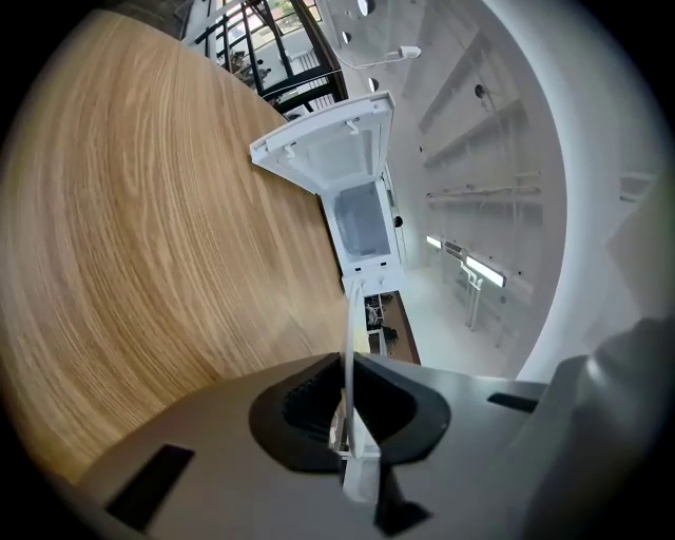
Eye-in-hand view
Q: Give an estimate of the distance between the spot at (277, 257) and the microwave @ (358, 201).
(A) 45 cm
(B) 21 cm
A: (A) 45 cm
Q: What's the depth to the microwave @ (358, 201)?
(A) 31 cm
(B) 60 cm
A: (B) 60 cm
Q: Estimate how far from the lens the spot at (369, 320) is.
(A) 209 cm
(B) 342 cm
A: (B) 342 cm
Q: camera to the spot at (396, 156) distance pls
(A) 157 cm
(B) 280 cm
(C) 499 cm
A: (C) 499 cm
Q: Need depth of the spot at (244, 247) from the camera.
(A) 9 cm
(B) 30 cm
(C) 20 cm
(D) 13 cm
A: (C) 20 cm
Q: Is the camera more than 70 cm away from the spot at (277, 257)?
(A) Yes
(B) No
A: (B) No
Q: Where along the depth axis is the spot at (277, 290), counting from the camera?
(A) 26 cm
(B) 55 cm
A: (A) 26 cm
